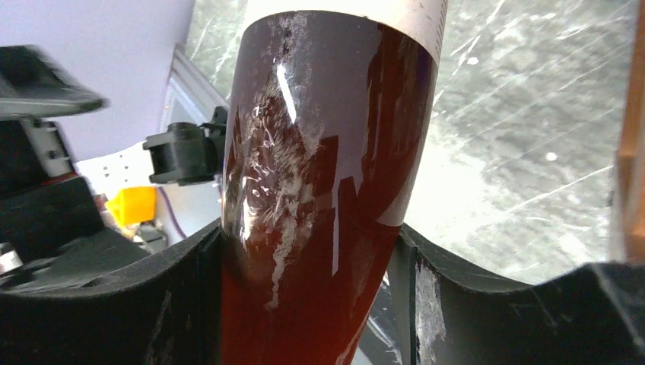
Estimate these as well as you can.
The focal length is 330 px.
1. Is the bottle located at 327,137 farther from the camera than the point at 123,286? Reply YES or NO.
YES
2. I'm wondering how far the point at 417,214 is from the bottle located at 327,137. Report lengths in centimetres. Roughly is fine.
30 centimetres
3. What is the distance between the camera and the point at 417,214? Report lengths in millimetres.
374 millimetres
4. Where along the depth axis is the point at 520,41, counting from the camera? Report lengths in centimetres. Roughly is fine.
28 centimetres
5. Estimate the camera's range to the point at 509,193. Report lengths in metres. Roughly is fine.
0.31 metres
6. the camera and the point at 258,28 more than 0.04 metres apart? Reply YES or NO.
YES
